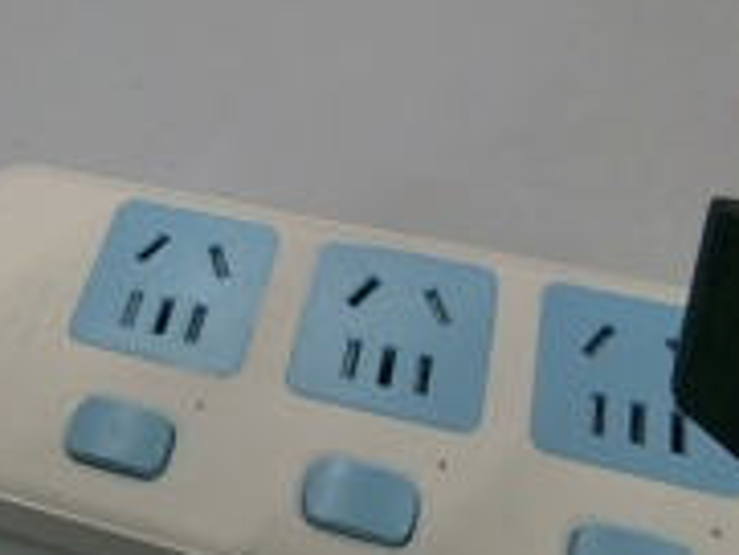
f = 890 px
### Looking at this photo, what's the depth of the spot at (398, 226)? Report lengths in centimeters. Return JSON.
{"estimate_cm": 21.7}

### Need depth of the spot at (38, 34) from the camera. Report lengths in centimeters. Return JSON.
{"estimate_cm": 24.3}

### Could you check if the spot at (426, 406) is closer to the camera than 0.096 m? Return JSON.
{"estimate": false}

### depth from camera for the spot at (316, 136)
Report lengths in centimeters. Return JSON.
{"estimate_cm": 23.0}

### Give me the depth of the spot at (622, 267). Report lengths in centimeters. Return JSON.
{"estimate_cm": 21.6}

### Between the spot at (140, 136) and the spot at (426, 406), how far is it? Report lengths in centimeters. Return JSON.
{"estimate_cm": 11.2}

